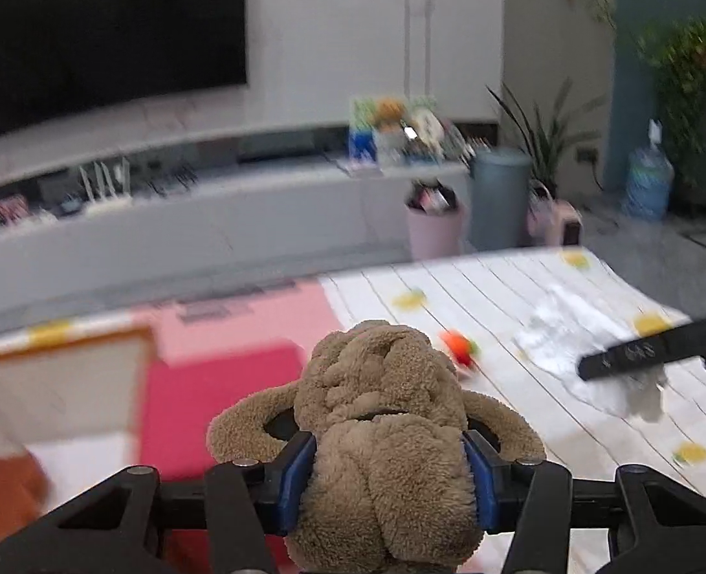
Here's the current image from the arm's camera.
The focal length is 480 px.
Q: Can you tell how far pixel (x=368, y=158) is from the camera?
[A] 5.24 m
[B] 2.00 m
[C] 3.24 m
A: B
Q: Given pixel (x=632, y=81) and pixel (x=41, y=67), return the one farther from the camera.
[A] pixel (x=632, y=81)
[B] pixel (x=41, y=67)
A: A
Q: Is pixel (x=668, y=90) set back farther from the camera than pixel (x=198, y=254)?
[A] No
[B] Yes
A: B
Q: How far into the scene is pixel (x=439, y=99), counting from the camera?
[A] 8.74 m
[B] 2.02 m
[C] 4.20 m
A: B
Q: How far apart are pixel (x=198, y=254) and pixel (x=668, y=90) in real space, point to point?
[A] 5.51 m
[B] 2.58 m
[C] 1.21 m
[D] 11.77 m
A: B
